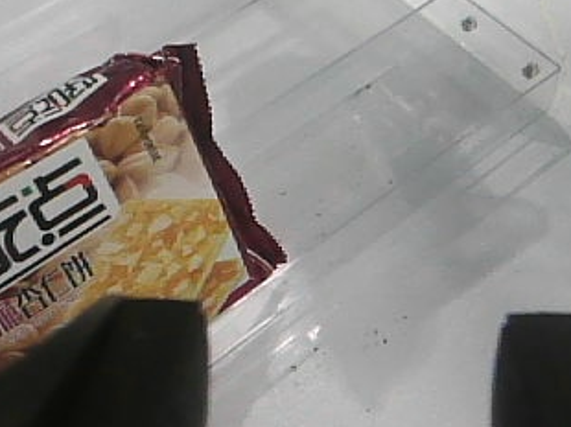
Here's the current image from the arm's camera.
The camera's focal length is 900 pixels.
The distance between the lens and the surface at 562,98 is 46.1 cm.
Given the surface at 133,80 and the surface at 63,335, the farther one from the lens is the surface at 133,80.
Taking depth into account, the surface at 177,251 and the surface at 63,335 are 24.5 cm apart.
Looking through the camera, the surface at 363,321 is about 40.0 cm away.
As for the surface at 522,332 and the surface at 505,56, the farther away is the surface at 505,56.
